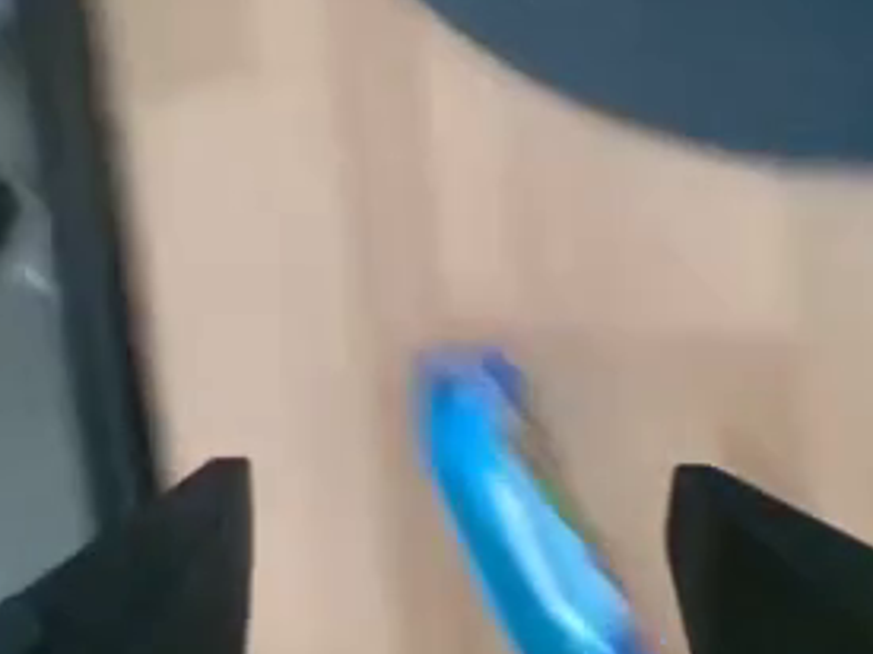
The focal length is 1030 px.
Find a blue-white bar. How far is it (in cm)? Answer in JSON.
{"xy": [547, 563], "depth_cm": 27.8}
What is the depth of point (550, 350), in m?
0.294
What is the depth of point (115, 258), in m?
0.324
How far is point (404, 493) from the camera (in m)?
0.312
